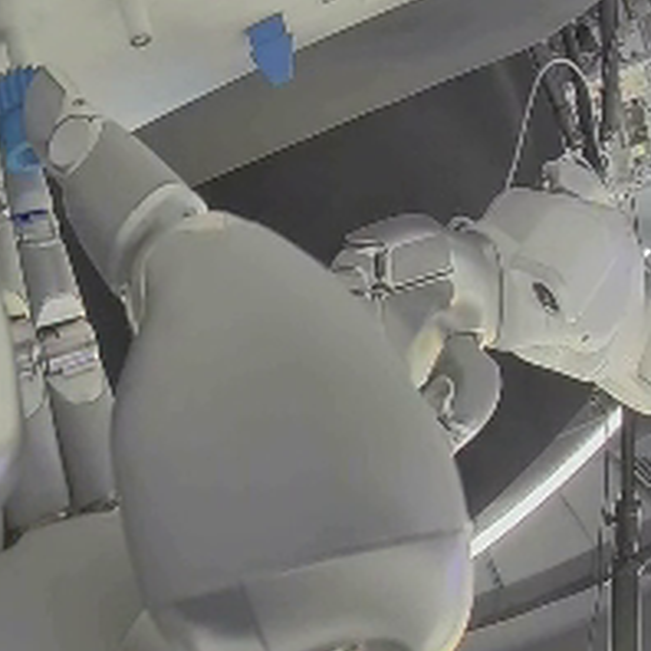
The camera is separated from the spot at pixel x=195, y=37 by 0.184 m.
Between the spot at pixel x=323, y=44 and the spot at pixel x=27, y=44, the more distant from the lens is the spot at pixel x=323, y=44.
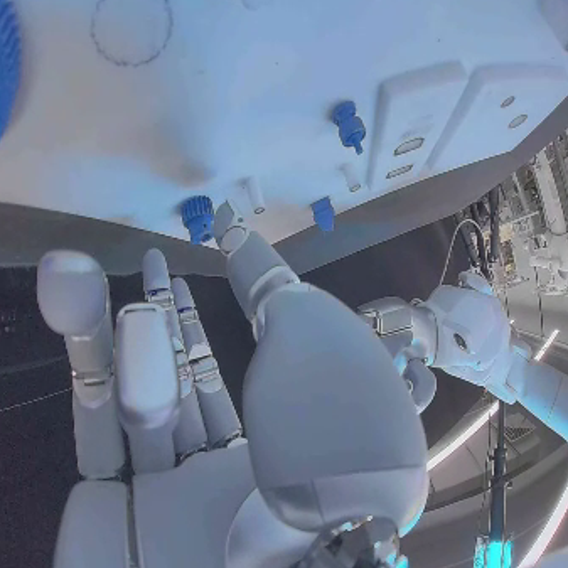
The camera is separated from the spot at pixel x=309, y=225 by 0.284 m.
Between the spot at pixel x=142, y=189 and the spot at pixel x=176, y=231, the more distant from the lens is the spot at pixel x=176, y=231.
